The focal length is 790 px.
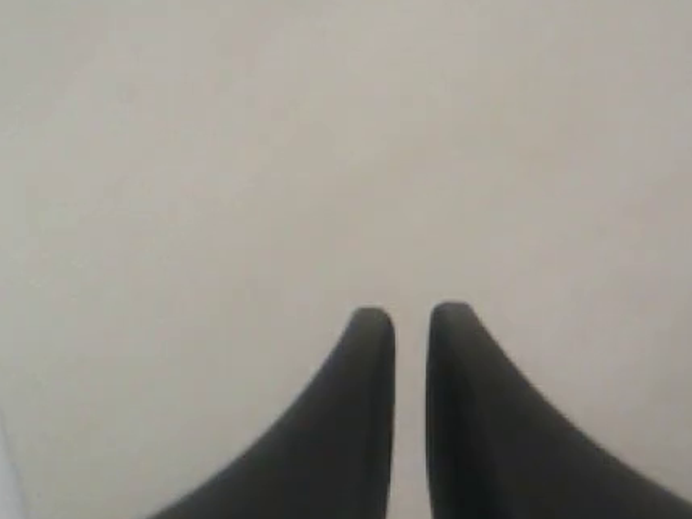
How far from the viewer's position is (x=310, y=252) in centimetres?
39.2

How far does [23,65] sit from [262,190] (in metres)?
0.26

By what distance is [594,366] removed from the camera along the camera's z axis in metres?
0.30

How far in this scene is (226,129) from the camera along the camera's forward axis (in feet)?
1.40

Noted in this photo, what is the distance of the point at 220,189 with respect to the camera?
43.4 cm

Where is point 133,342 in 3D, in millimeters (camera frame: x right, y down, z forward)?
(-126, 48, 494)

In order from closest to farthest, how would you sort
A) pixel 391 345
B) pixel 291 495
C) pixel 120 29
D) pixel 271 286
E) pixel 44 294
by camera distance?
pixel 291 495 < pixel 391 345 < pixel 271 286 < pixel 120 29 < pixel 44 294

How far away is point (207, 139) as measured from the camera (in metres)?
0.44

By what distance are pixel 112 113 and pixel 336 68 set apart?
0.19 metres

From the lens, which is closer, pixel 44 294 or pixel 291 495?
pixel 291 495

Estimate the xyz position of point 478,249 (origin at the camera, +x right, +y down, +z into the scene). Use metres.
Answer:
(0.055, -0.004, 0.327)

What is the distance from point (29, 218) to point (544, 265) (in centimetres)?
39.6

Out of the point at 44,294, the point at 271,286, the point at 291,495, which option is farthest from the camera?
the point at 44,294

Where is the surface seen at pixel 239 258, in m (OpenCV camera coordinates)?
(-0.056, -0.001, 0.427)

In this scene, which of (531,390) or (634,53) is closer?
(531,390)

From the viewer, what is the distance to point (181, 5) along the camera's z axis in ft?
1.46

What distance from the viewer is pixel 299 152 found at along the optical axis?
392 mm

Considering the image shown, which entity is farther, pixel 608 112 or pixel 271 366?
pixel 271 366

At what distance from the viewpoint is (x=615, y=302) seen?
0.29 m

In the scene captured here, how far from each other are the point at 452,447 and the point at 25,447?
0.56 m

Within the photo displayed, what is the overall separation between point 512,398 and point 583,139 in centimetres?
22.3

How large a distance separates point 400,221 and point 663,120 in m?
0.12

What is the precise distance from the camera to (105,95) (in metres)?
0.50
